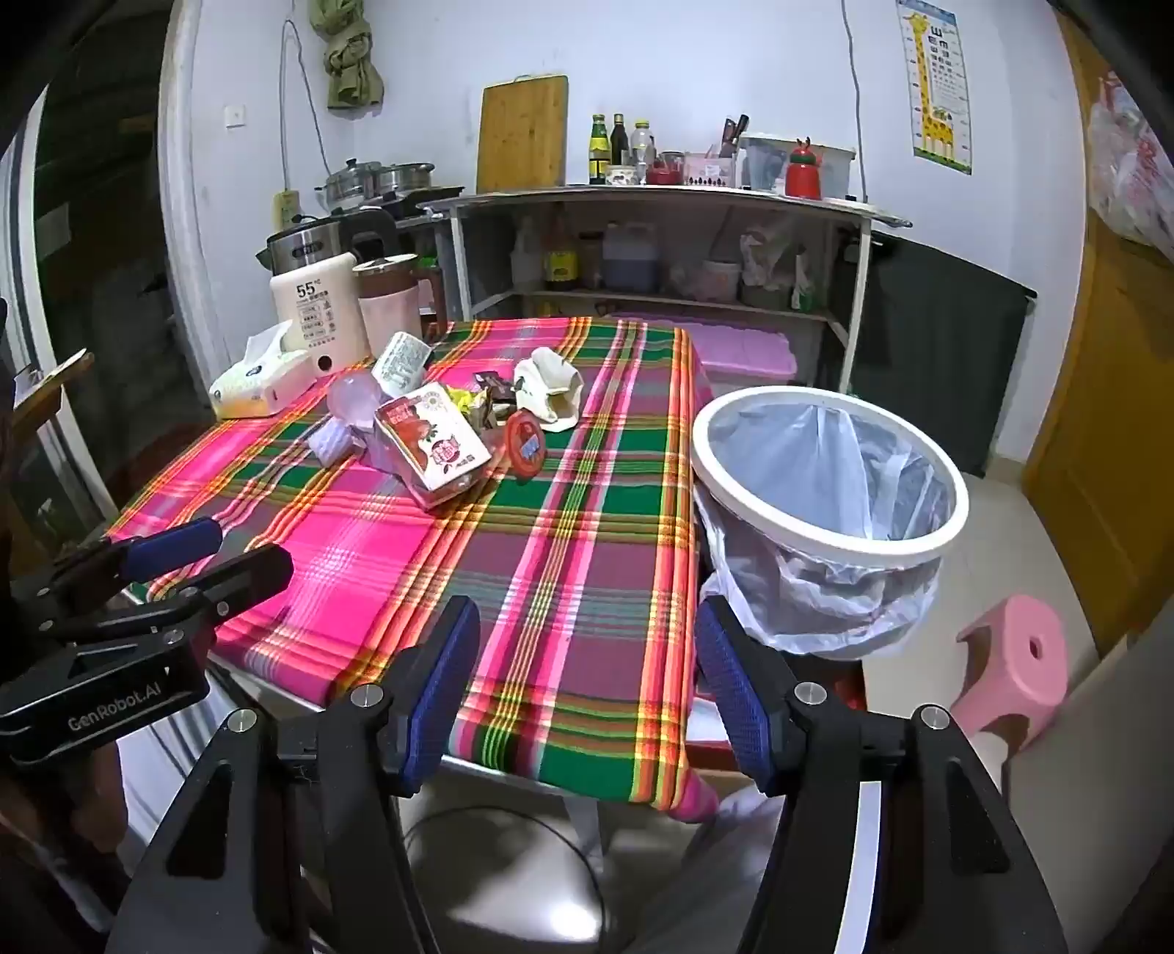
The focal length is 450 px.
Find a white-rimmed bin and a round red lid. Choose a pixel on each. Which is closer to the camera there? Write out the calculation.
White-rimmed bin: at (830, 485), depth ≈ 42.6 cm
Round red lid: at (525, 441), depth ≈ 31.4 cm
Comparison: 31.4 < 42.6
Closer to the camera: round red lid
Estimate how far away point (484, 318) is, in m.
1.247
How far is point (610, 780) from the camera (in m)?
0.154
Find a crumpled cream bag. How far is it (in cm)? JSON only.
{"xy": [551, 386], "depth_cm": 39.4}
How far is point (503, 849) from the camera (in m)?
0.484
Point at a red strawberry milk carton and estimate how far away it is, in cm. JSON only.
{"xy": [434, 445], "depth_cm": 28.2}
